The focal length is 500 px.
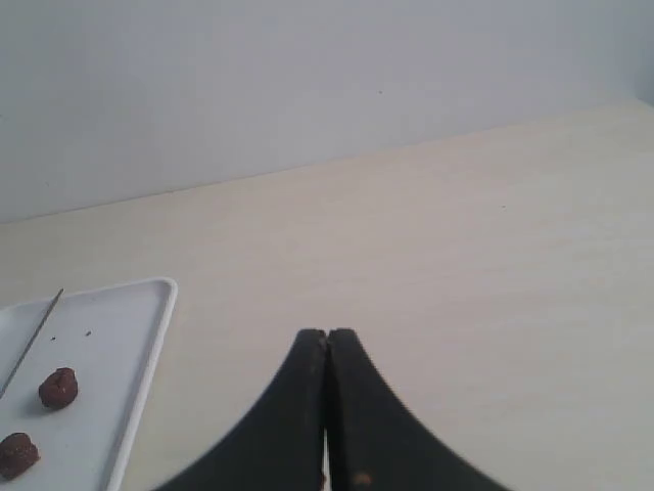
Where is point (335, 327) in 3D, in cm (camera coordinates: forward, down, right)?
(41.0, 8.4, 0.8)

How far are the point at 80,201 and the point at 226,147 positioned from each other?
0.218m

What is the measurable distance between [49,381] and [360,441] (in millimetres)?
396

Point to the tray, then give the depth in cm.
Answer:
(143, 363), 40.7 cm

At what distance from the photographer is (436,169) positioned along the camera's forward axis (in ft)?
2.016

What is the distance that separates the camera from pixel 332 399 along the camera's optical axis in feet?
0.310

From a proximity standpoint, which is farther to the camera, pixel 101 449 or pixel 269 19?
pixel 269 19

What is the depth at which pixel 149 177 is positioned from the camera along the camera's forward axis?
2.224ft

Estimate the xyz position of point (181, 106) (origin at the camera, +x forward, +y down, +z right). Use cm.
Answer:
(62.7, -14.7, -17.9)

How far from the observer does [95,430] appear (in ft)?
1.186

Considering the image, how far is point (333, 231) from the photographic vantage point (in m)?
0.535

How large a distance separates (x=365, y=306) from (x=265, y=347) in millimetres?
90

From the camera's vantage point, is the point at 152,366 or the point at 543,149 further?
the point at 543,149

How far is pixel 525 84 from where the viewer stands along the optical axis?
64.0 centimetres

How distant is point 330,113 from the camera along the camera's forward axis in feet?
2.111

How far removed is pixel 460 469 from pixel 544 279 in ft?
1.263

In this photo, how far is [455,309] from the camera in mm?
404
